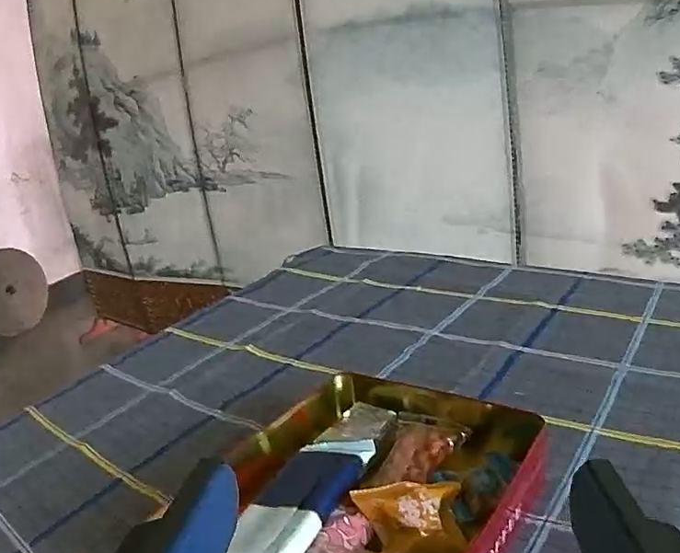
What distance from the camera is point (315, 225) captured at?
61.25 inches

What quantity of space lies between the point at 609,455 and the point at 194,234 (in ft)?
5.531

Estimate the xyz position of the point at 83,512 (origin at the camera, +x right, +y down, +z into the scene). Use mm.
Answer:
(-211, 182, 393)

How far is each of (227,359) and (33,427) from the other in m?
0.235

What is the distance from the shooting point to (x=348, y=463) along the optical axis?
36.0 centimetres

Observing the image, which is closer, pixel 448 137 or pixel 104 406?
pixel 104 406

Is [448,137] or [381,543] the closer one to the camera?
[381,543]

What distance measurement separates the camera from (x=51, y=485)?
43.1cm

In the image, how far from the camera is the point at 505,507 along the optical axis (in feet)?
0.944

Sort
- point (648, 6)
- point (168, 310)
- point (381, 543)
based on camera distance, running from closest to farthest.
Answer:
1. point (381, 543)
2. point (648, 6)
3. point (168, 310)

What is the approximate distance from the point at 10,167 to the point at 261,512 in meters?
3.159

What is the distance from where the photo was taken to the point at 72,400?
57.6 centimetres

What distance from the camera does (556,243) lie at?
121.2 cm

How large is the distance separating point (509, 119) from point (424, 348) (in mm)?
787

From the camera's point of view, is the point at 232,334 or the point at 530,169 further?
the point at 530,169

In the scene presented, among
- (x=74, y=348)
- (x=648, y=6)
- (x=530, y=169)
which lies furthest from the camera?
(x=74, y=348)

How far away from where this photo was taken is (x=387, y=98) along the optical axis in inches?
51.42

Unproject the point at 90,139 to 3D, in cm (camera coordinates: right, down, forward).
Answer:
(-98.6, -54.5, 203.6)

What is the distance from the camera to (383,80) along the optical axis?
129.5 centimetres

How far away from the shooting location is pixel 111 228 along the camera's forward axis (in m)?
2.175

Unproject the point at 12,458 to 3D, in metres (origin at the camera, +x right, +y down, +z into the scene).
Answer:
(-0.331, 0.172, 0.475)

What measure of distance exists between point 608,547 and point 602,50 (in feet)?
3.745

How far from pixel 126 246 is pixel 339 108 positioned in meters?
1.187
